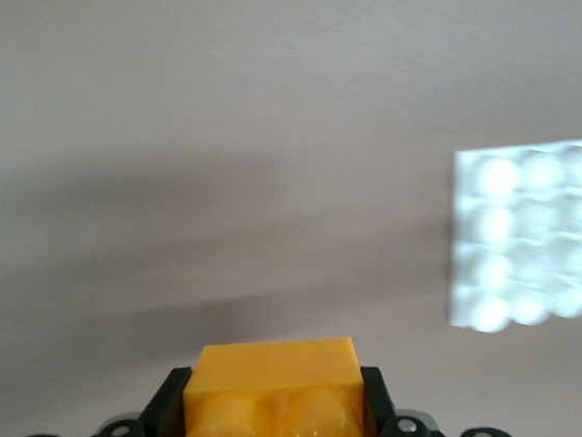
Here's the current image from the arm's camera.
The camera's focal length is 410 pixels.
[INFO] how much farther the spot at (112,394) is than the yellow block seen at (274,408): 13.6 centimeters
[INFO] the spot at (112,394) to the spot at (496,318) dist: 27.0 centimeters
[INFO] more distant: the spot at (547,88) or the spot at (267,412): the spot at (547,88)
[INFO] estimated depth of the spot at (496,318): 28.1 centimeters
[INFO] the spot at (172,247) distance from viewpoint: 25.1 centimeters
